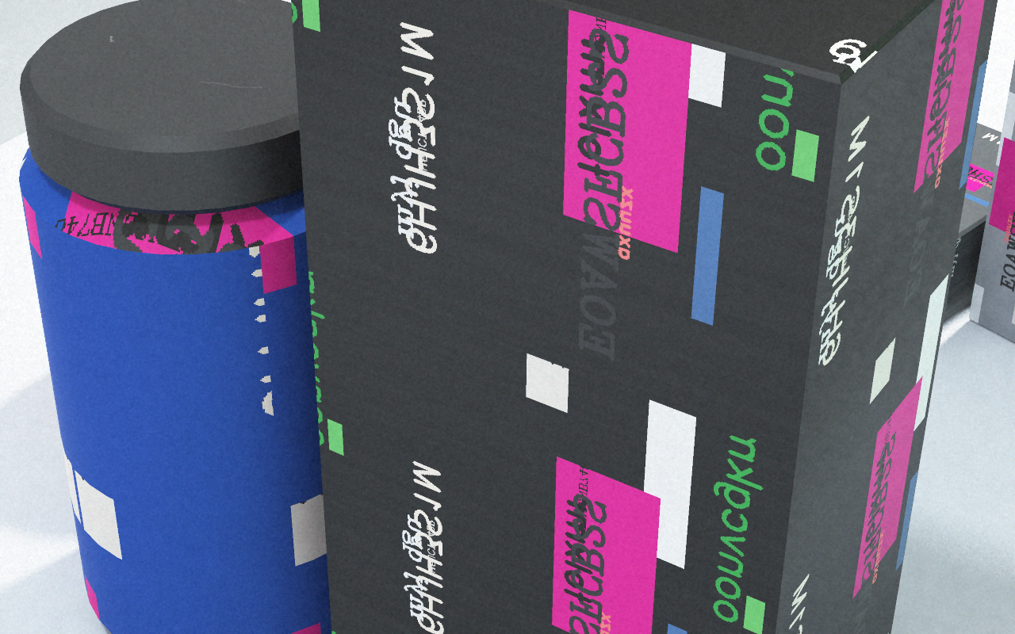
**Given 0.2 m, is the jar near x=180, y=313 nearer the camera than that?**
no

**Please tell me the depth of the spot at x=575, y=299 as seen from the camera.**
0.269 m

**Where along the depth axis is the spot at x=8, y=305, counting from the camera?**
0.481 m

